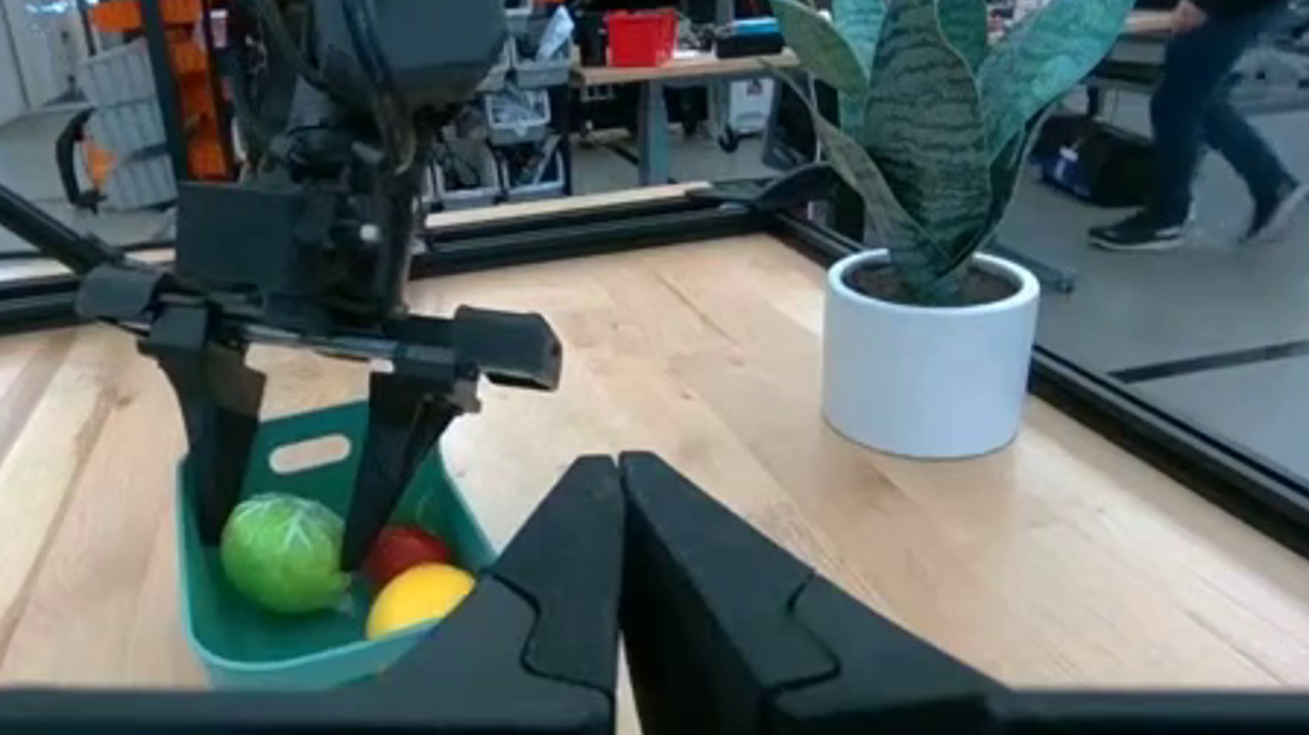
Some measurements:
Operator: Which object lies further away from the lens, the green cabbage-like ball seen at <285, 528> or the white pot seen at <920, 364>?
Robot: white pot
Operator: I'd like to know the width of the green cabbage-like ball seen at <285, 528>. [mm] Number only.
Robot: 42
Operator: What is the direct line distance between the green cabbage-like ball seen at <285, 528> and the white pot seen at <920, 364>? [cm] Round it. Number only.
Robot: 28
